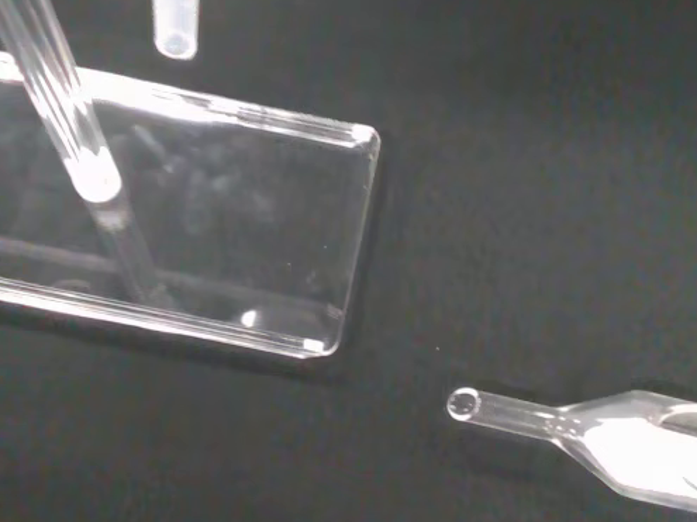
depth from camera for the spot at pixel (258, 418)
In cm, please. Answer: about 29.6 cm
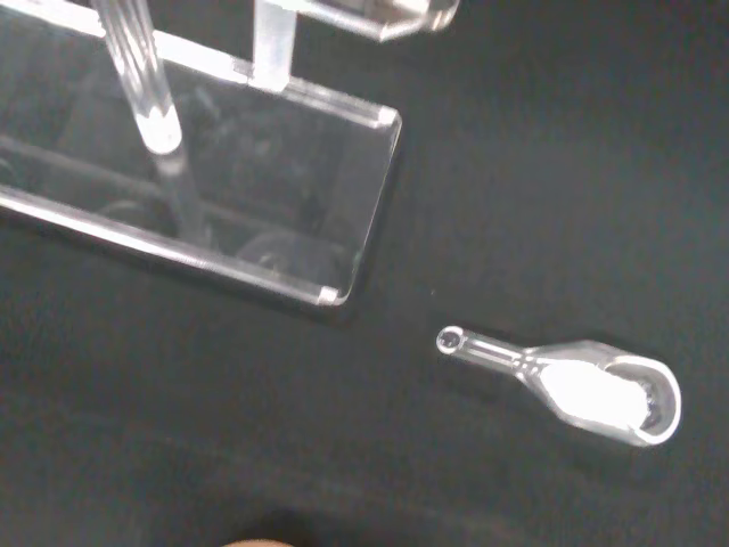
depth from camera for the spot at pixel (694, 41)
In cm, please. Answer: about 36.7 cm
